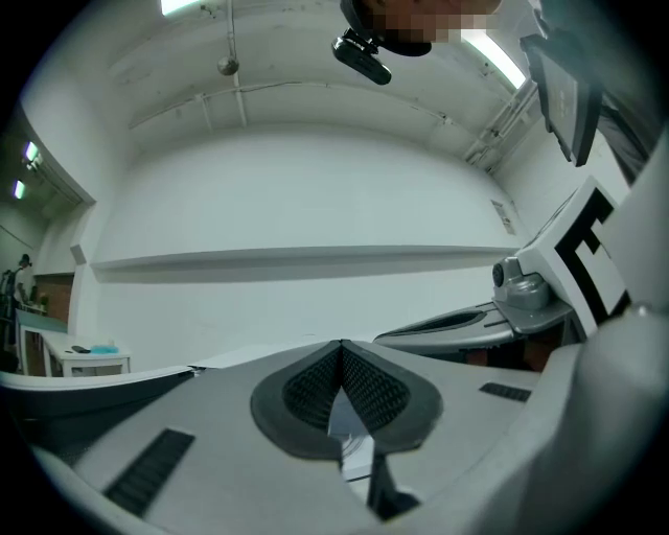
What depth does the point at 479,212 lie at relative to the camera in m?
1.285

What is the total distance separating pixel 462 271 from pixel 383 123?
5.764ft

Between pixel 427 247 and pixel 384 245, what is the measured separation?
1.181 ft

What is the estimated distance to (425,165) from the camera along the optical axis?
1.357 meters

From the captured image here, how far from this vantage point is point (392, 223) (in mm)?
1005

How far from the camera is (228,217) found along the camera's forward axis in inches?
32.92

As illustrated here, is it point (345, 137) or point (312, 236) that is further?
point (345, 137)

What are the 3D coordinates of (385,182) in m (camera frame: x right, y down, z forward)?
(0.385, -0.672, 1.136)

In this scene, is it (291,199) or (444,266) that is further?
(444,266)

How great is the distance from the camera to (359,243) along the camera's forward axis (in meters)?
0.910

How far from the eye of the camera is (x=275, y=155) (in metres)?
1.071

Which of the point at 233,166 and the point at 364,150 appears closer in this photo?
the point at 233,166

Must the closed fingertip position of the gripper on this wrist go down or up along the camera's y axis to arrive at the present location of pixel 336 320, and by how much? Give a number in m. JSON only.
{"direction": "down", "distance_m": 0.256}

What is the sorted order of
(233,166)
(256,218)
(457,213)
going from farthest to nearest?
1. (457,213)
2. (233,166)
3. (256,218)

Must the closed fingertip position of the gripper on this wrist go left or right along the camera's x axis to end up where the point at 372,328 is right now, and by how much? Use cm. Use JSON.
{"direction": "right", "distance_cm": 20.7}

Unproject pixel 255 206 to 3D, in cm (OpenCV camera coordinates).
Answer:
(-50.9, -38.0, 89.2)

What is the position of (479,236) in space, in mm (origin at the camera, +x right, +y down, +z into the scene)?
(1313, -278, 1148)

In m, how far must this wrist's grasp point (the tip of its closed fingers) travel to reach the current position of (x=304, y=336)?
0.814

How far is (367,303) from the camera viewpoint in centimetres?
94.1

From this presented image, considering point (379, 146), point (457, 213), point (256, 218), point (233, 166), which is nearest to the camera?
point (256, 218)

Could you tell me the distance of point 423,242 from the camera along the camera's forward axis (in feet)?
3.266

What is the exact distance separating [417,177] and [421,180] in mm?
48

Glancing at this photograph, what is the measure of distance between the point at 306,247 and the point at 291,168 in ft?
2.197

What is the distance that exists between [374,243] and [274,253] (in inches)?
23.46

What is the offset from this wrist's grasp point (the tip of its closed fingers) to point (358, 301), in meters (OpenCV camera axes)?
(0.122, 0.158, 0.827)

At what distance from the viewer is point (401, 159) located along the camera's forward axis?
130.7cm
